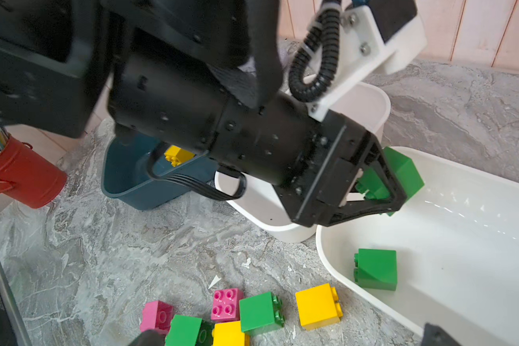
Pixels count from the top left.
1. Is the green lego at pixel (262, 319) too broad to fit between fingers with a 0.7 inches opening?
Yes.
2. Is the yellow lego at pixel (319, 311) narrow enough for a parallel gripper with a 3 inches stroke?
Yes.
